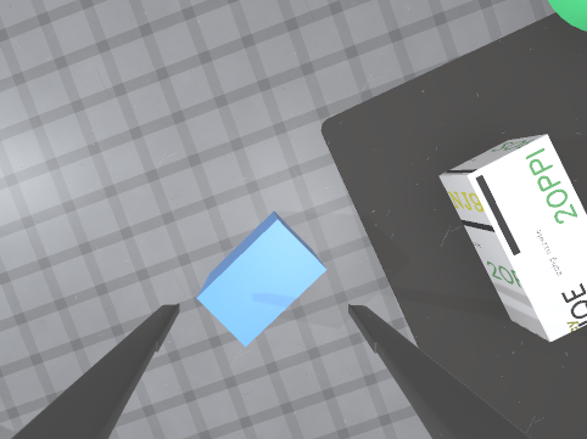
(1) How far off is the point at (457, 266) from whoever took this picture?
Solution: 25.4 centimeters.
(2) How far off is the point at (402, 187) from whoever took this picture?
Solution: 24.3 centimeters.
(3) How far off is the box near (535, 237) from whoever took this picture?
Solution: 22.1 centimeters.
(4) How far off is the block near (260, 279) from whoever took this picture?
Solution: 18.9 centimeters.
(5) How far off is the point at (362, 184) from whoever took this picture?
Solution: 23.9 centimeters.
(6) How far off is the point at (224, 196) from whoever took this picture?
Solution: 23.1 centimeters.
